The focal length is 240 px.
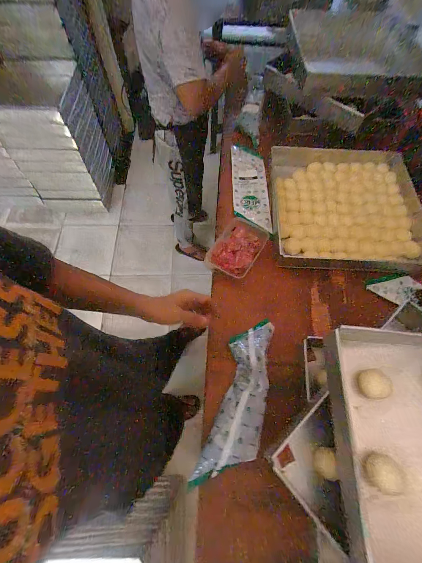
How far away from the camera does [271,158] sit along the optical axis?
772 millimetres

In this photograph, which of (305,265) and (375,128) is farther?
(375,128)

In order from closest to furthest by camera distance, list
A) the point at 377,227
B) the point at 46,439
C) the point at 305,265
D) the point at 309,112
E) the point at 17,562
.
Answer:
the point at 17,562
the point at 46,439
the point at 305,265
the point at 377,227
the point at 309,112

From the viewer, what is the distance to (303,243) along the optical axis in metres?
0.664

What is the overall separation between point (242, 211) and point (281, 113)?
35.3cm

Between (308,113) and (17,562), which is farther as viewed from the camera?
(308,113)

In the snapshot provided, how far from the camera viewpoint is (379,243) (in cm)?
66.3

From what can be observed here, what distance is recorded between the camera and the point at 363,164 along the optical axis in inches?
31.06

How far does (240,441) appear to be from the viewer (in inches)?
17.86

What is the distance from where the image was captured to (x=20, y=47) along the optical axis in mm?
226

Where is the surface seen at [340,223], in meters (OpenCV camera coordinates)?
(0.375, -0.168, 0.692)

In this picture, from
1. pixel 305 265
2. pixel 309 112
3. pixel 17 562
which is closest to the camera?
pixel 17 562

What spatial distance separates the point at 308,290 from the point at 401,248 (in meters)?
0.290

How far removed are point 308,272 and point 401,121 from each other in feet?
1.973

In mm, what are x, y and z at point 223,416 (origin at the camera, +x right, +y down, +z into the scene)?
(24, 273, 481)

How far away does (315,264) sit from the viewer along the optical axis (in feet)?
1.999

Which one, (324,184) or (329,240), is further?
(324,184)

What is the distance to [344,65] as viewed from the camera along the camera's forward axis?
65.7 cm

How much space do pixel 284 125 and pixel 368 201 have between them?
0.372 metres

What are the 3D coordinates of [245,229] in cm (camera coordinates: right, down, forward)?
(9.9, -15.1, 68.8)

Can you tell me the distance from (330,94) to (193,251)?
0.638 meters

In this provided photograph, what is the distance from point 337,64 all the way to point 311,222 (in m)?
0.434

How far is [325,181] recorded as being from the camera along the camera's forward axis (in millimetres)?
747
